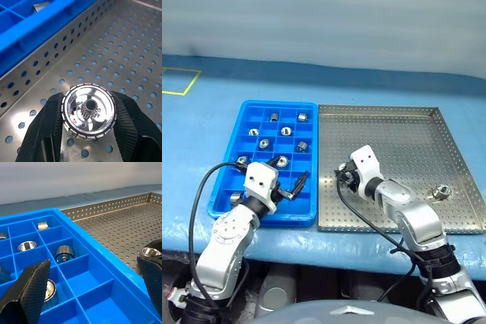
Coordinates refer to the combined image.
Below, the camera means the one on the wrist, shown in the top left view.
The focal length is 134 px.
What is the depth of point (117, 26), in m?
0.23
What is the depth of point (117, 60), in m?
0.19
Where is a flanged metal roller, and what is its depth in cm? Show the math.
Position in the image: (88, 111)
Opposite edges: (85, 83), (91, 138)
Size in the image = sqrt((91 - 85)**2 + (138 - 83)**2) = 55 px
True size ~ 3.7 cm
Depth = focal length * true size / size in the image = 134 * 3.7 / 55 = 9.0 cm
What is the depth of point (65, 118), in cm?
8.4
